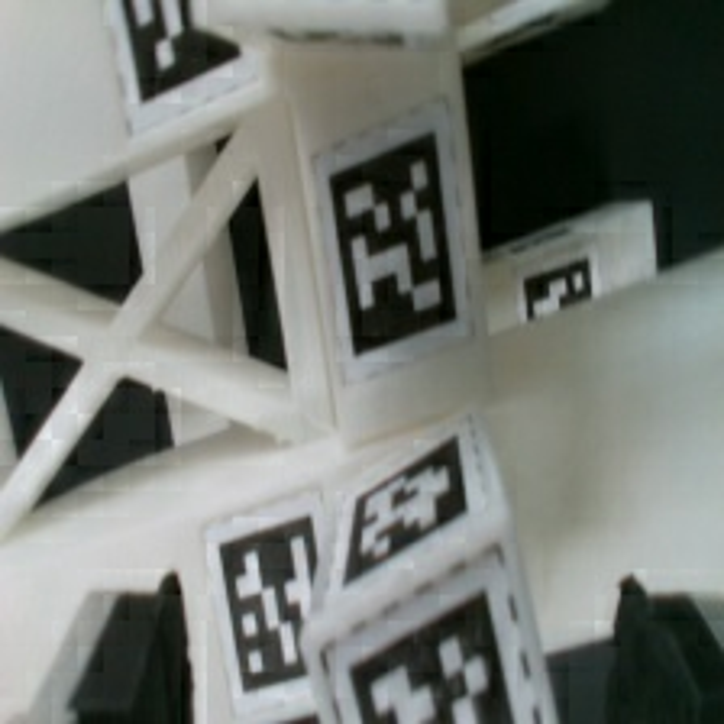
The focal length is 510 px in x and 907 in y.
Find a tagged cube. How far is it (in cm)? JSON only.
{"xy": [421, 612], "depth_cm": 6.8}
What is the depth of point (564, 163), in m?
0.187
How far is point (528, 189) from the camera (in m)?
0.188
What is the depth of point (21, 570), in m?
0.110
